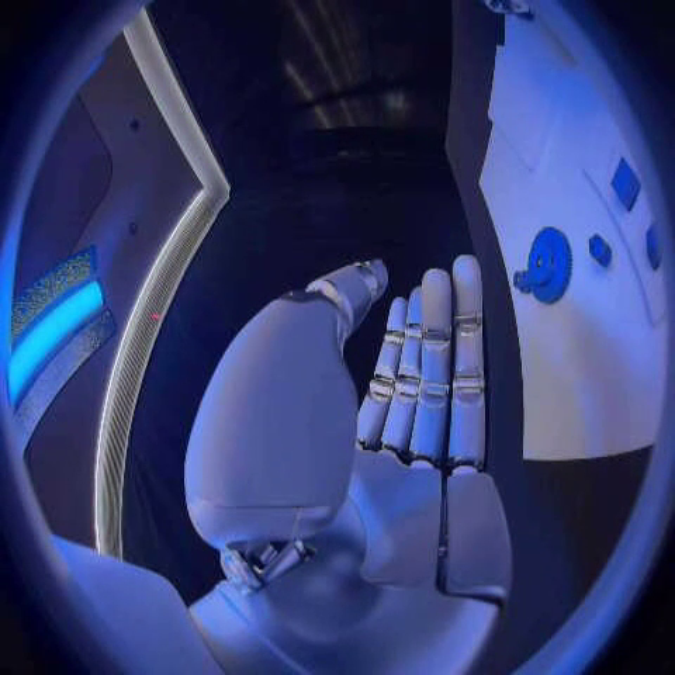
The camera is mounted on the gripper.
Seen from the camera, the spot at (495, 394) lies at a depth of 259 mm.
